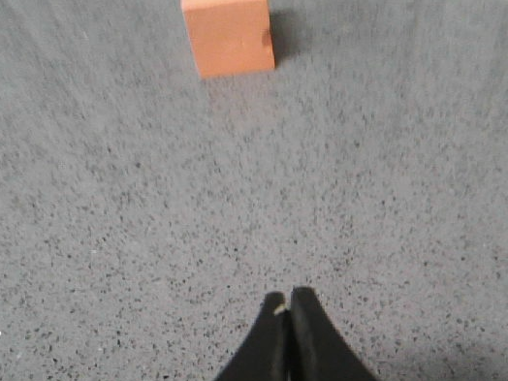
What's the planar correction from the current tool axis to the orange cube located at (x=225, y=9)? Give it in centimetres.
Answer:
4.4 centimeters left, then 7.7 centimeters up.
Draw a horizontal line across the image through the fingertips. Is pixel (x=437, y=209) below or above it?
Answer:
Above.
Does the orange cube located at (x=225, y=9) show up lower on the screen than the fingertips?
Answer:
No.
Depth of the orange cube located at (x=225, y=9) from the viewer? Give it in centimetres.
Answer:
Roughly 32.0 centimeters.
